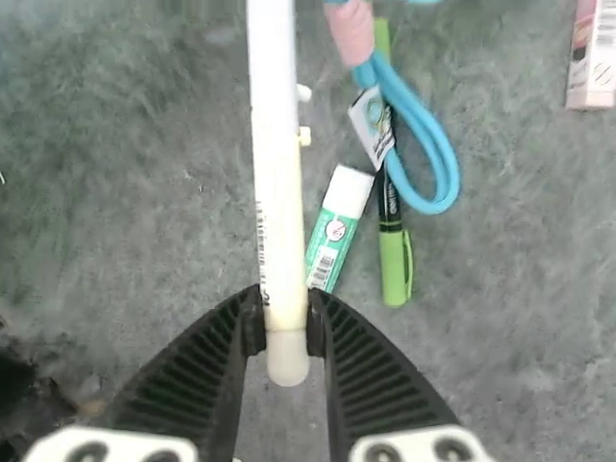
How much distance lies between the blue loop strap at <423, 140> and the surface at <73, 84>, point to point? 0.169 m
Say which is more distant from the camera: the surface at <586, 240> or the surface at <20, 58>. The surface at <586, 240>
Could you estimate how far the green-and-white eraser at <337, 230> is from the camera? 0.211 m
Based on this photo, what's the distance between the green pen at <393, 236> and the white pen at <276, 163>? 0.112 m
